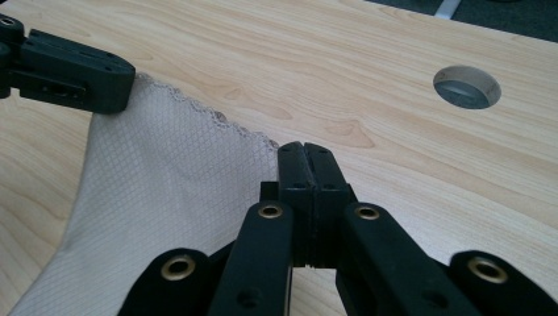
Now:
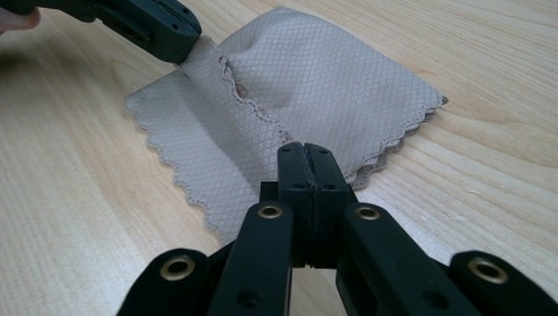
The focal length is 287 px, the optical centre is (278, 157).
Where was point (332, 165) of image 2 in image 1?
on the gripper
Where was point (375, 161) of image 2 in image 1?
out of view
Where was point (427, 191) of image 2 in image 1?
out of view
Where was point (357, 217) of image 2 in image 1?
on the gripper
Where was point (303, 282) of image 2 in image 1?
out of view
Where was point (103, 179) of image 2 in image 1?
out of view
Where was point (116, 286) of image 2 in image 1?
out of view
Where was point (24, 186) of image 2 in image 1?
out of view
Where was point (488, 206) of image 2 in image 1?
out of view
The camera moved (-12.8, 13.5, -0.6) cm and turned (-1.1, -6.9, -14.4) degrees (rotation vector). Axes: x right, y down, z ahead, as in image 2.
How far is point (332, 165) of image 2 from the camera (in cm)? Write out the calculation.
Same point in image 1: it moves with the camera, so can't triangulate
Depth: about 8.3 cm
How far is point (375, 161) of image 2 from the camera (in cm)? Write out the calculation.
Same point in image 1: out of view, so can't triangulate
Depth: about 12.2 cm
